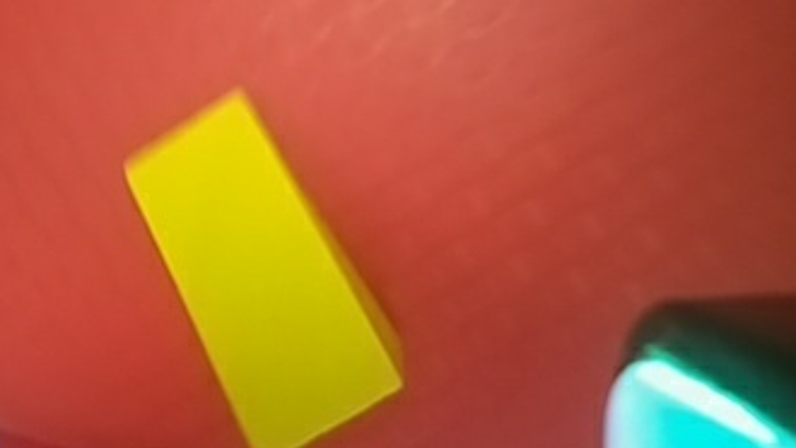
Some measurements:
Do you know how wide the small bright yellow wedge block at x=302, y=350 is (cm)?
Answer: Around 3.0 cm.
